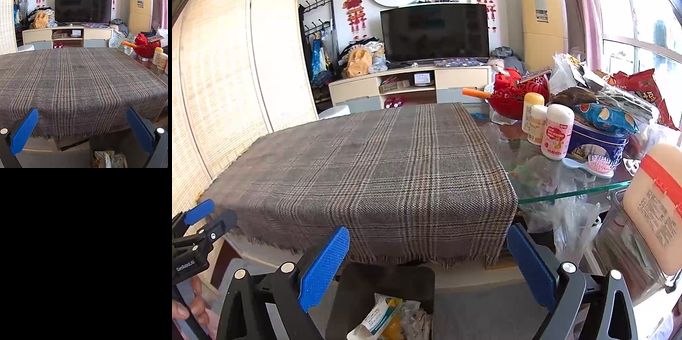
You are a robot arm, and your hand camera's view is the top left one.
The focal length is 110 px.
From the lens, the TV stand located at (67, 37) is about 167.3cm away.
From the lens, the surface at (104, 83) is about 34.6cm away.
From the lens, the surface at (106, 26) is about 155.2cm away.
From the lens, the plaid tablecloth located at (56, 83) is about 33.7cm away.
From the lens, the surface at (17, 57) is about 55.5cm away.
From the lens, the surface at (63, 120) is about 27.5cm away.
